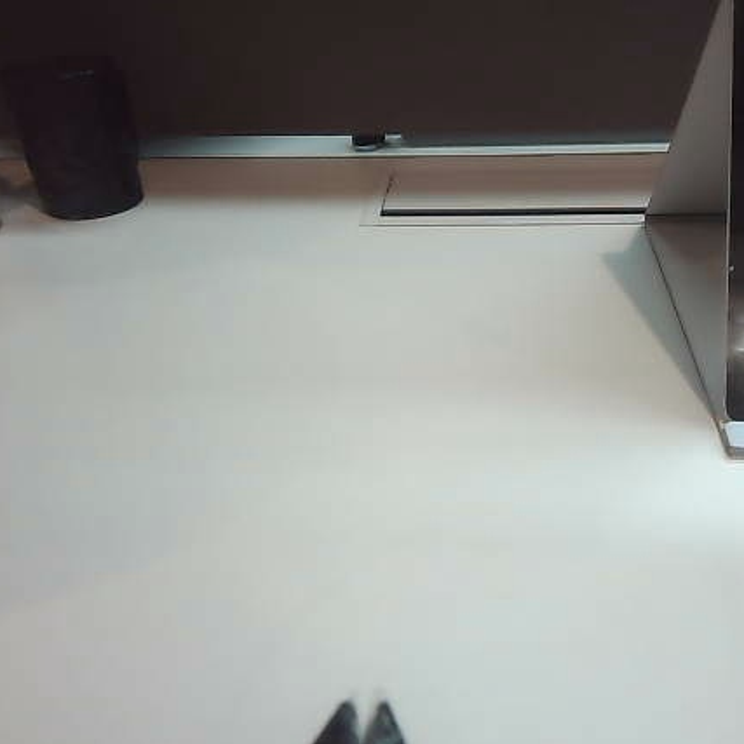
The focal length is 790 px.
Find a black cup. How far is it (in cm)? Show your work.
Position in the image: (70, 103)
Endpoints: (57, 57), (97, 216)
Size in the image = sqrt((97 - 57)^2 + (216 - 57)^2) = 164 px
True size ≈ 11.0 cm
Depth = focal length * true size / size in the image = 790 * 11.0 / 164 = 53.0 cm
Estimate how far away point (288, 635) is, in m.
0.27
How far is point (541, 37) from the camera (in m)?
0.59
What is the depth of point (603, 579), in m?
0.28
